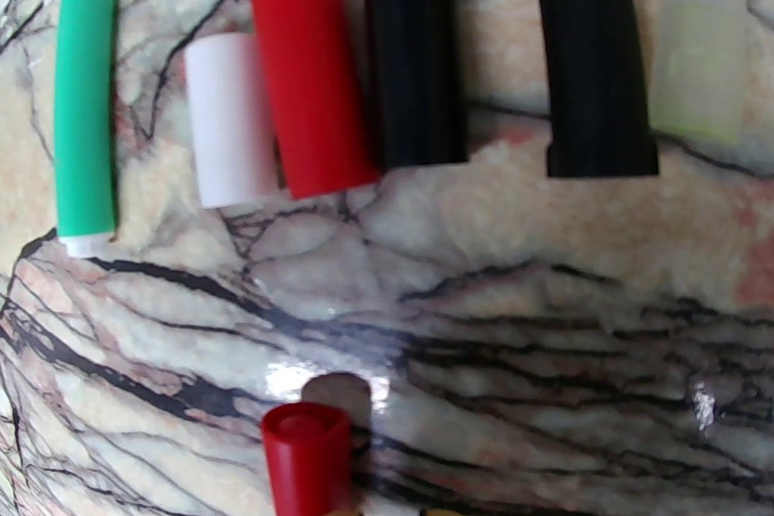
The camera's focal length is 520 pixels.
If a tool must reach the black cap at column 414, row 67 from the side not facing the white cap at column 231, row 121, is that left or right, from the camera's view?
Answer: right
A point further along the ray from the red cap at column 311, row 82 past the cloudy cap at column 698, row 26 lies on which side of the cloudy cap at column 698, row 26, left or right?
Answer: right
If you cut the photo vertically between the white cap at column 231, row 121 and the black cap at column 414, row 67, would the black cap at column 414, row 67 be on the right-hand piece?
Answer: yes
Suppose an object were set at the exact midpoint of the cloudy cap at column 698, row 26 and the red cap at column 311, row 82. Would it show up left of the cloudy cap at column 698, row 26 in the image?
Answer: yes
